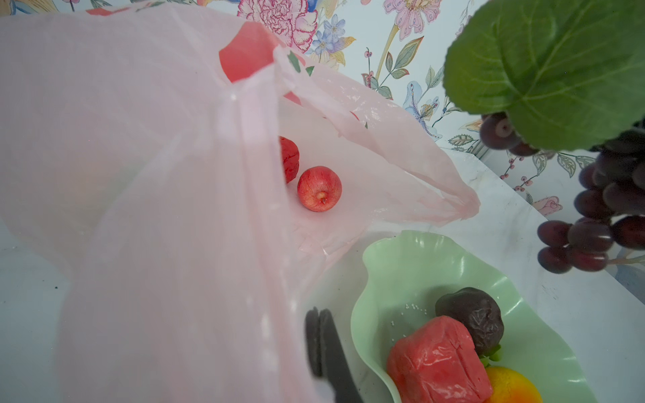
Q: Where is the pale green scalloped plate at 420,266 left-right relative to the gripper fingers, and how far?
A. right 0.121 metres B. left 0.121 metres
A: A
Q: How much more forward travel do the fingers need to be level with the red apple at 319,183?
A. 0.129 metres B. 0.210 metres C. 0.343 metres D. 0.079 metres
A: B
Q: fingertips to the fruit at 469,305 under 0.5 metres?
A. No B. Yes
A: B
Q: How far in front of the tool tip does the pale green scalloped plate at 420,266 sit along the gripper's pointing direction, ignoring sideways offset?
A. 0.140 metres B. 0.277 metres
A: A
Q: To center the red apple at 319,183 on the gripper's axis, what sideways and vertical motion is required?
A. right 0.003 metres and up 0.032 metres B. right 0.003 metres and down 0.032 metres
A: B
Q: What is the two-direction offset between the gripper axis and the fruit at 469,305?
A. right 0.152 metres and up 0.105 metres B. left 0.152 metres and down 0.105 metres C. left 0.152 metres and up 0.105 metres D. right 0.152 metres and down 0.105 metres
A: D
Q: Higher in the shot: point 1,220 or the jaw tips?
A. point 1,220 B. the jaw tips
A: A
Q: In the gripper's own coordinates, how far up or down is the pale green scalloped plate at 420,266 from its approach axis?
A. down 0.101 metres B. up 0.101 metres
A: A
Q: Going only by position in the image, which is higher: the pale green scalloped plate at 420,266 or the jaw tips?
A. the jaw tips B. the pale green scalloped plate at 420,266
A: B
